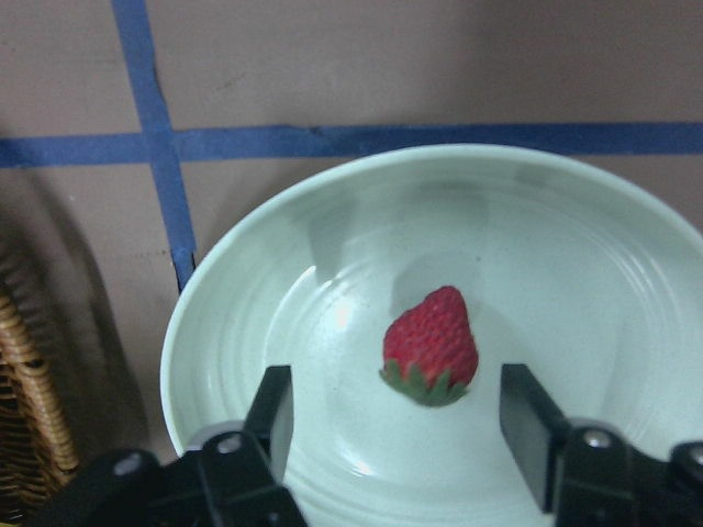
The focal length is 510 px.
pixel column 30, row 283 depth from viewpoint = 18.9 centimetres
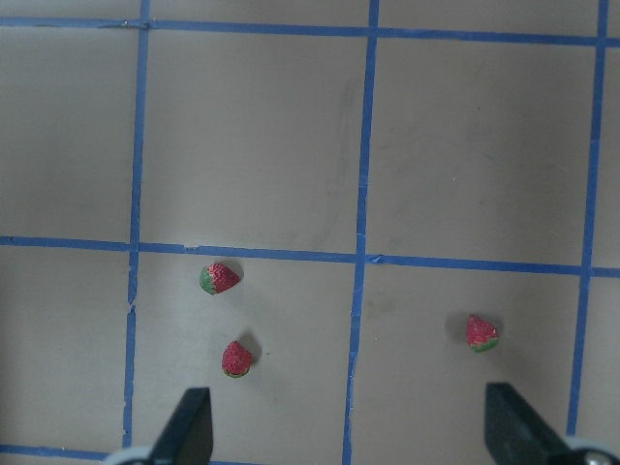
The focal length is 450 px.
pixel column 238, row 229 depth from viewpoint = 48.1 centimetres
